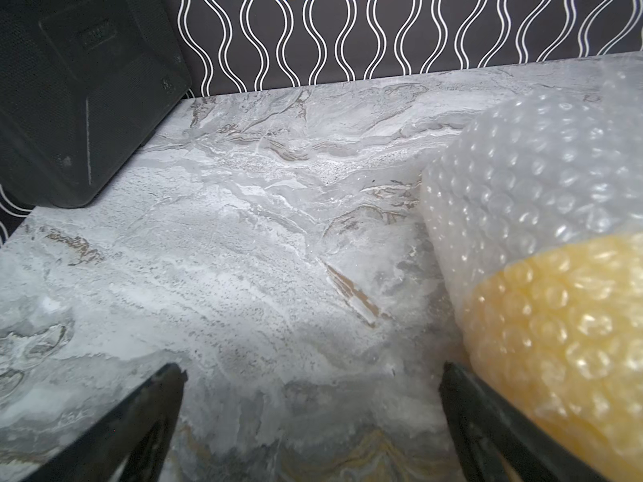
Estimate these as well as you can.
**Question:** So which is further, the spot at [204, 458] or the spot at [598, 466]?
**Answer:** The spot at [204, 458].

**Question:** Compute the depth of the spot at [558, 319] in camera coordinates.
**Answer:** 0.09 m.

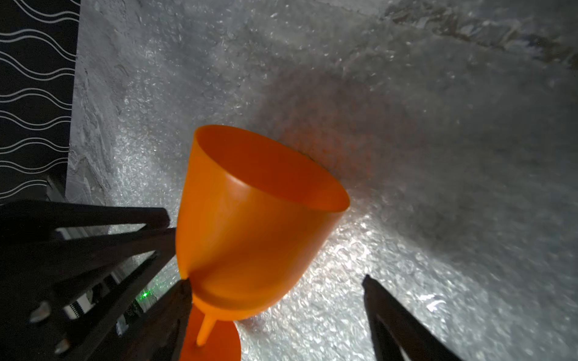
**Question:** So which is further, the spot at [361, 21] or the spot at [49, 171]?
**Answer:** The spot at [49, 171].

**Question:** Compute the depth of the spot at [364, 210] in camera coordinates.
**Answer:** 0.13 m.

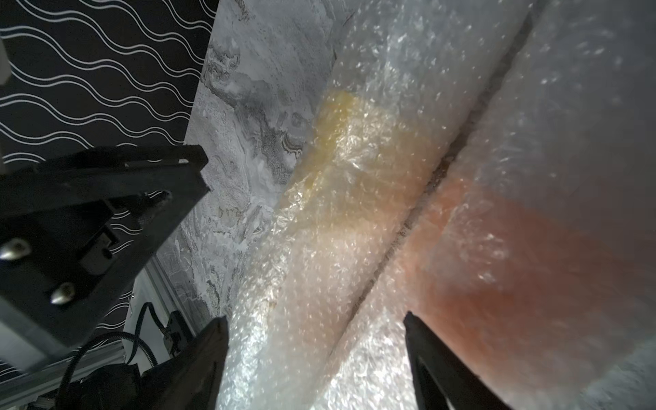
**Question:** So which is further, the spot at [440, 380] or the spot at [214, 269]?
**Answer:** The spot at [214, 269].

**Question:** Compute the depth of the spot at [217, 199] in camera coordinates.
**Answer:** 0.36 m.

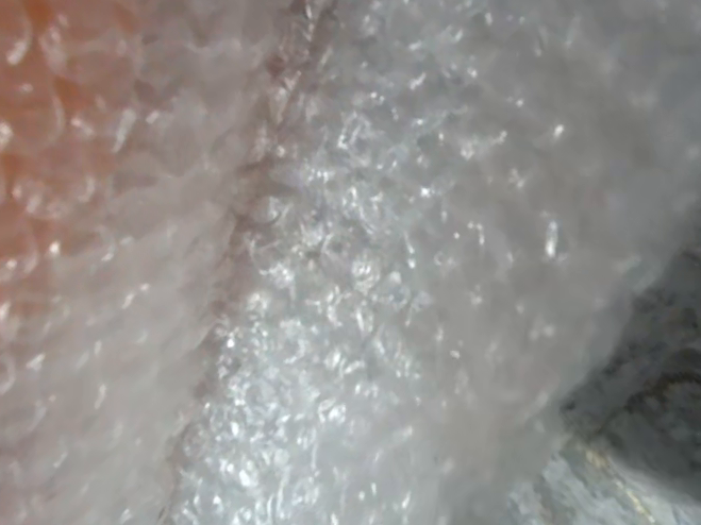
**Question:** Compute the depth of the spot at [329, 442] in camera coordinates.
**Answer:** 0.14 m.

